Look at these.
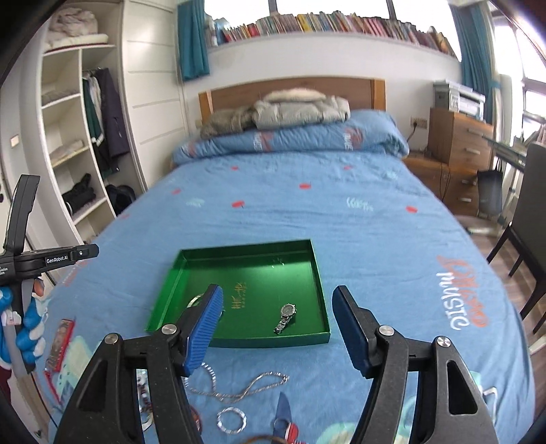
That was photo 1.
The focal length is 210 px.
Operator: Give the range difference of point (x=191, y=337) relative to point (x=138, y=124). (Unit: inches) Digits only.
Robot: -41.9
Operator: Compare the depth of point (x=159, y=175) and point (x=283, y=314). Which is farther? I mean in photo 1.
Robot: point (x=159, y=175)
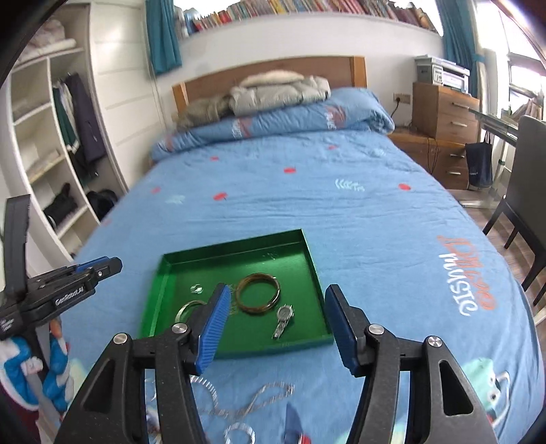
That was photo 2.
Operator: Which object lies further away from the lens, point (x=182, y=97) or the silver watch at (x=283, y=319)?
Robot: point (x=182, y=97)
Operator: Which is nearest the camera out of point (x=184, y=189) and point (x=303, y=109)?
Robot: point (x=184, y=189)
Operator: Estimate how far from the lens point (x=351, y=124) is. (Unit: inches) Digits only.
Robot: 41.7
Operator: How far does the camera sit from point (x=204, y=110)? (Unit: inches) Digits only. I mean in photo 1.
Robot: 61.5
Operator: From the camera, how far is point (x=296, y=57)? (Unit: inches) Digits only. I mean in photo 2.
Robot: 45.3
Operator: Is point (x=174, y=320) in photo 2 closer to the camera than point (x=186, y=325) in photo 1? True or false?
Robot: false
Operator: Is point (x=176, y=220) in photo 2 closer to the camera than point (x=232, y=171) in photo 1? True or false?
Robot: true
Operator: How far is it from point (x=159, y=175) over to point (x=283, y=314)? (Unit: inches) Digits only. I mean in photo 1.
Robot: 63.4
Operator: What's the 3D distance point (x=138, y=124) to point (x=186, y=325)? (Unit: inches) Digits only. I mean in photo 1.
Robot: 65.7
